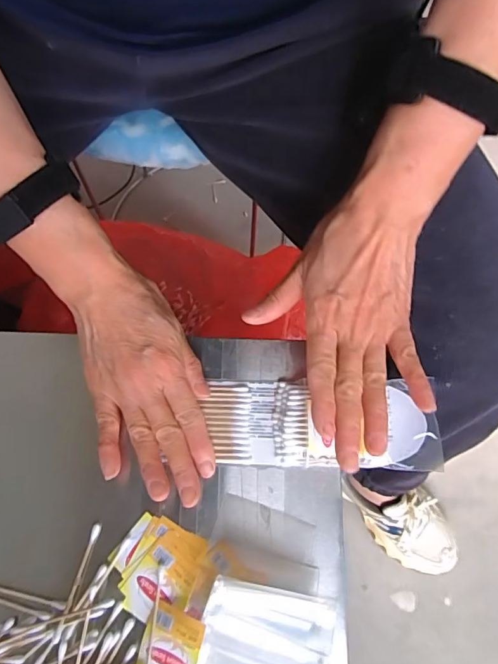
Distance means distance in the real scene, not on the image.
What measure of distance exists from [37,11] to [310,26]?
0.641 ft

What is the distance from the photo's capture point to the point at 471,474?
787 mm

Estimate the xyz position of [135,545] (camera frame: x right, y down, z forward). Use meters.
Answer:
(-0.079, 0.147, 0.315)

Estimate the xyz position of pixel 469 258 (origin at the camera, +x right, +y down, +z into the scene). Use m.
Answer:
(0.159, -0.053, 0.338)

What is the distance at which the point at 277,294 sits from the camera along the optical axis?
325 millimetres

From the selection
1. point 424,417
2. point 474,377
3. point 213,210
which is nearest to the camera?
point 424,417

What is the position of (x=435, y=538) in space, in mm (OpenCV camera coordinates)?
(275, 306, 694)

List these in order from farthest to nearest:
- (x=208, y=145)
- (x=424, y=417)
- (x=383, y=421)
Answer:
(x=208, y=145) → (x=424, y=417) → (x=383, y=421)

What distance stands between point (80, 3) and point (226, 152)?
0.152m

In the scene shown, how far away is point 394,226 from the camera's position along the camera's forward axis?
0.963 feet

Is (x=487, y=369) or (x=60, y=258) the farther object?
(x=487, y=369)

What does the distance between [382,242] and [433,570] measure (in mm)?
618

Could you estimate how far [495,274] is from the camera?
1.102 ft

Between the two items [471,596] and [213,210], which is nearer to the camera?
[471,596]

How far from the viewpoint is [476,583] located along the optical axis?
0.737 metres

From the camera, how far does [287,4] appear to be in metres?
0.324

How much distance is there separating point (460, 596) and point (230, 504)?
0.599 m

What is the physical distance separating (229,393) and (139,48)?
0.257m

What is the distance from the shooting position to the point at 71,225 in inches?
11.52

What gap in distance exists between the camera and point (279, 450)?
334 millimetres

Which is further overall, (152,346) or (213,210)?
(213,210)

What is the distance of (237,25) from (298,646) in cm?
41.7

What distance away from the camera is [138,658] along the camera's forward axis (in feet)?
0.960
